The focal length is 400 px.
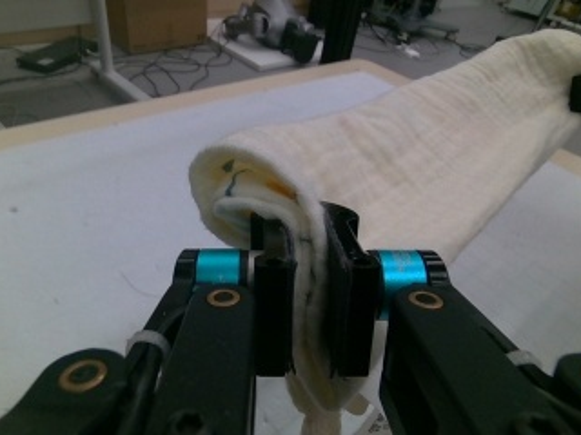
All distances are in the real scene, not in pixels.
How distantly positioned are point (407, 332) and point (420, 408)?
13 millimetres

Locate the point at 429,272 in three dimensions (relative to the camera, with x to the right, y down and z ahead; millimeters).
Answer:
(28, 11, 83)

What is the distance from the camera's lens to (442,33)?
335.4 centimetres

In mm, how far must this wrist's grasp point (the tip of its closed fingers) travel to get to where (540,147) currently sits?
175

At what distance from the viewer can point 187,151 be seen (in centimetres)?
38.5

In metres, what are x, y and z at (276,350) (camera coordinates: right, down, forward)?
(-0.003, 0.027, 0.080)

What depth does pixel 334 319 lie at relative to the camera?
8.5cm

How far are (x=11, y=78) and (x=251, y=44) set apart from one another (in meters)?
1.35

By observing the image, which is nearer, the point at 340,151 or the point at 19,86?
the point at 340,151

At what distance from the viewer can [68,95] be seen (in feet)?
5.73

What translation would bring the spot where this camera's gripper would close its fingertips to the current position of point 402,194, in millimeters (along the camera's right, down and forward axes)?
(37, -15, 25)

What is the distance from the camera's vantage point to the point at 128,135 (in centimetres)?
38.9

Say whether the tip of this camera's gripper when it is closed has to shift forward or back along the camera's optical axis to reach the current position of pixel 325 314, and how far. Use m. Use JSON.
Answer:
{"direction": "back", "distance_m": 0.025}

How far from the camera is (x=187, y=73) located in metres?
2.11

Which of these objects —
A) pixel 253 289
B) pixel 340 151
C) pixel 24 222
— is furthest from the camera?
pixel 24 222

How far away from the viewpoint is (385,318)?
0.267 feet

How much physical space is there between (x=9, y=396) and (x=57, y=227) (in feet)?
0.42

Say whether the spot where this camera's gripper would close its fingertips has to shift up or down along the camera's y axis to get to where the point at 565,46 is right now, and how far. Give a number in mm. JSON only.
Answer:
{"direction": "up", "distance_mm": 109}

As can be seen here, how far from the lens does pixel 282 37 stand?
239.8 centimetres

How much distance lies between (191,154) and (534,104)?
0.912ft

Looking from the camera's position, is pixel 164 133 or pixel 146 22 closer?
pixel 164 133

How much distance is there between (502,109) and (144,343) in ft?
0.71

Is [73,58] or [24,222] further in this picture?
[73,58]

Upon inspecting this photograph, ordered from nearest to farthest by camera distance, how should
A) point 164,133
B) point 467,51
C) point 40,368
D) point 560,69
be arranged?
point 40,368
point 560,69
point 164,133
point 467,51

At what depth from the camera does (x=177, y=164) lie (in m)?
0.36

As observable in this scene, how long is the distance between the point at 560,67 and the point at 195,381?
0.28m

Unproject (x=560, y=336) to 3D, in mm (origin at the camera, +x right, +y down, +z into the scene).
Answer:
(185, 82, 284)
